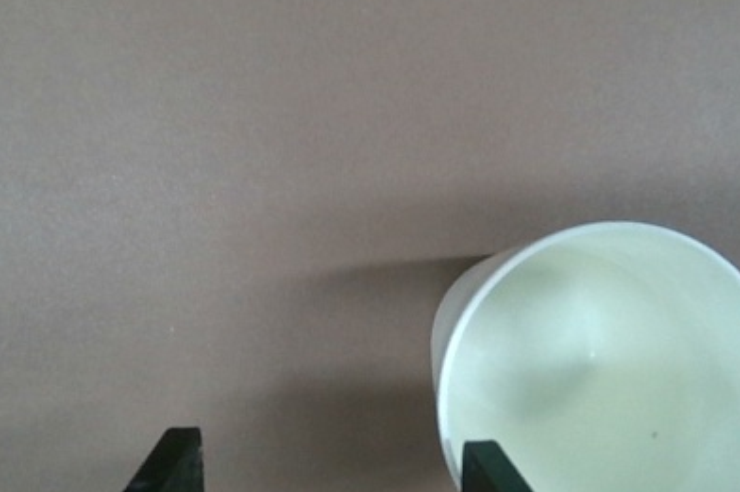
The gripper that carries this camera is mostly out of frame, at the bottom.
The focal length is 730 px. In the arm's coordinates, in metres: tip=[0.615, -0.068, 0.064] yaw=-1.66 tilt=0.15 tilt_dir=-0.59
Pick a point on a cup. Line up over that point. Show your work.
Cup: pixel (606, 347)
Spot straight below the gripper: (332, 420)
Offset right in the image ≈ 0.081 m
Offset up in the image ≈ 0.023 m
Image right, in the arm's axes = (cos(yaw), sin(yaw)) = (cos(-1.66), sin(-1.66)) = (-0.089, -0.996)
Image up, in the arm's axes = (-sin(yaw), cos(yaw)) = (0.996, -0.089)
Move = offset right × image right + offset up × image up = 0.081 × (-0.089, -0.996) + 0.023 × (0.996, -0.089) = (0.016, -0.083) m
Target = tip + move = (0.615, -0.068) + (0.016, -0.083) = (0.631, -0.151) m
Length of the move = √(0.016² + (-0.083)²) = 0.085 m
Lined up before moving (within 0.02 m)? 0.085 ≥ 0.02, so no
